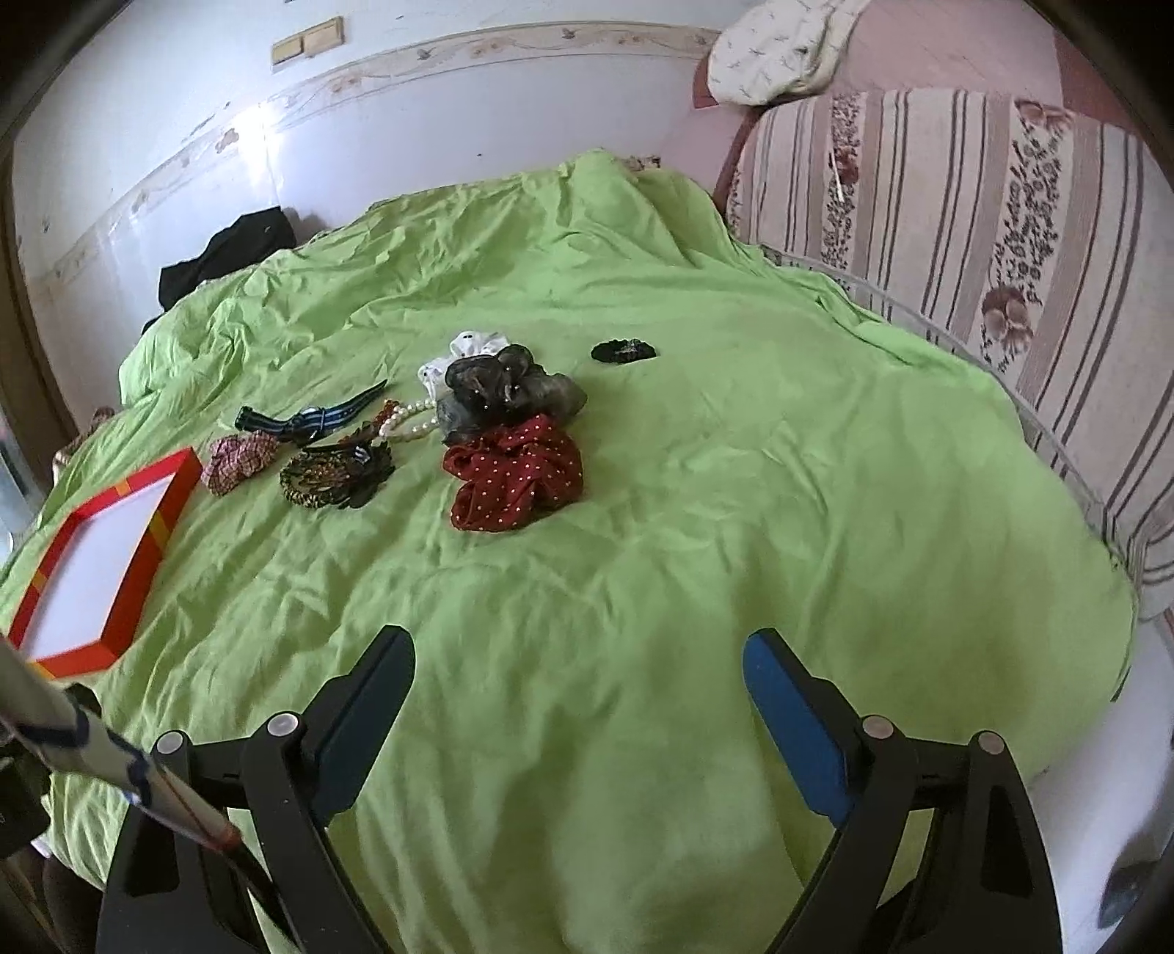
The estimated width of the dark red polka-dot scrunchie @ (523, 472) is 72 mm.
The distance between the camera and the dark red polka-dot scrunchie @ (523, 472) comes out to 235 mm.
